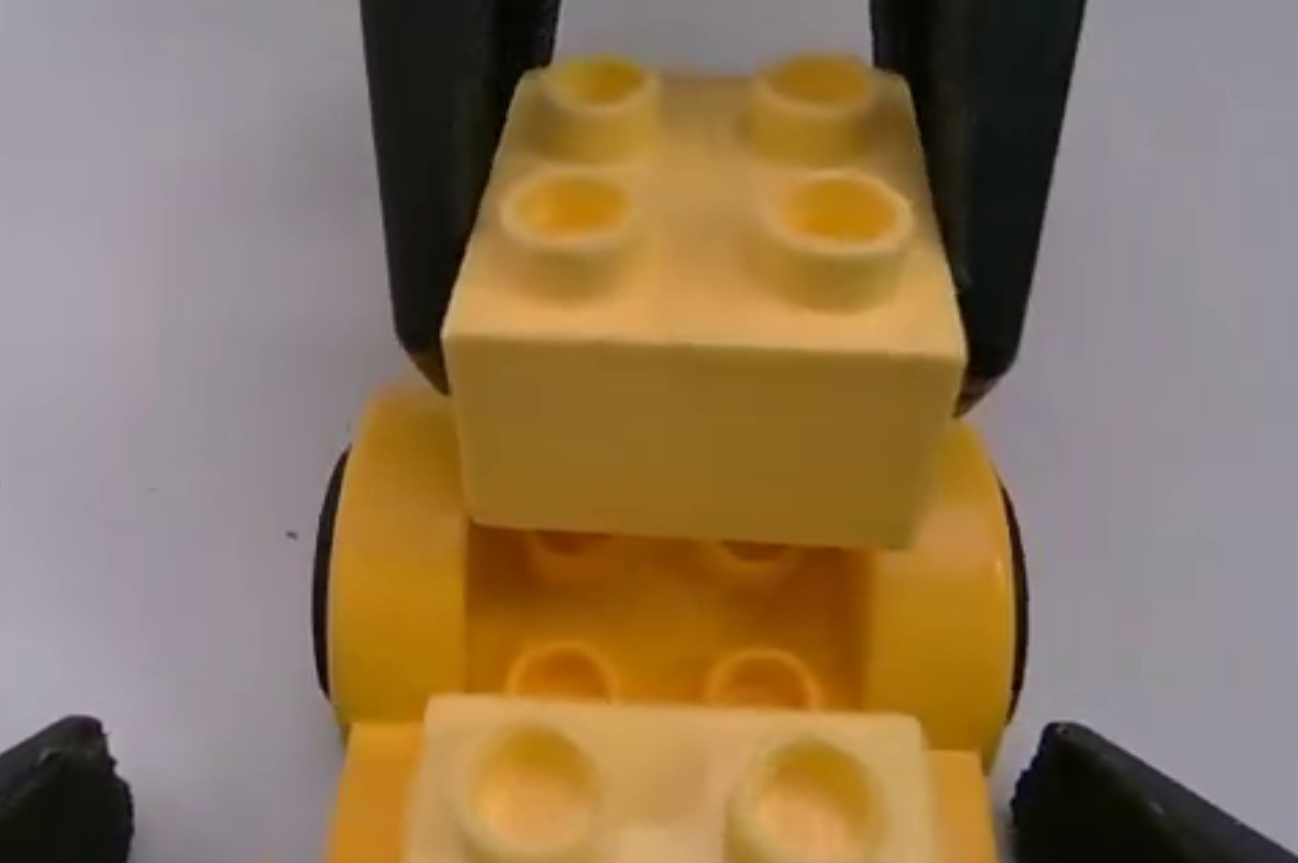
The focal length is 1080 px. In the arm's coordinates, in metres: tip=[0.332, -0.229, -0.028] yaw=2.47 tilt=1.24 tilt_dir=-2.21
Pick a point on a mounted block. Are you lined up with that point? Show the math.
Mounted block: at (661, 823)
Where the gripper would land if it went straight down: (565, 781)
Gap right in the picture ≈ 0.008 m
Gap up in the picture ≈ -0.015 m
Picture right, in the arm's axes = (cos(yaw), sin(yaw)) = (cos(2.47), sin(2.47)) = (-0.783, 0.622)
Picture up, in the arm's axes = (-sin(yaw), cos(yaw)) = (-0.622, -0.783)
Move = gap right × picture right + gap up × picture up = 0.008 × (-0.783, 0.622) + (-0.015) × (-0.622, -0.783) = (0.003, 0.017) m
Goal = tip + move = (0.332, -0.229) + (0.003, 0.017) = (0.335, -0.212) m
Distance to move = √(0.003² + 0.017²) = 0.017 m
Lined up (within 0.02 m)? 0.017 < 0.02, so yes
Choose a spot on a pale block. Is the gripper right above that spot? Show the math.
Pale block: at (705, 452)
Where the gripper would land if it went straight down: (565, 781)
Gap right in the picture ≈ 0.014 m
Gap up in the picture ≈ 0.007 m
Picture right, in the arm's axes = (cos(yaw), sin(yaw)) = (cos(2.47), sin(2.47)) = (-0.783, 0.622)
Picture up, in the arm's axes = (-sin(yaw), cos(yaw)) = (-0.622, -0.783)
Move = gap right × picture right + gap up × picture up = 0.014 × (-0.783, 0.622) + 0.007 × (-0.622, -0.783) = (-0.015, 0.003) m
Goal = tip + move = (0.332, -0.229) + (-0.015, 0.003) = (0.317, -0.226) m
Distance to move = √((-0.015)² + 0.003²) = 0.015 m
Lined up (within 0.02 m)? 0.015 < 0.02, so yes
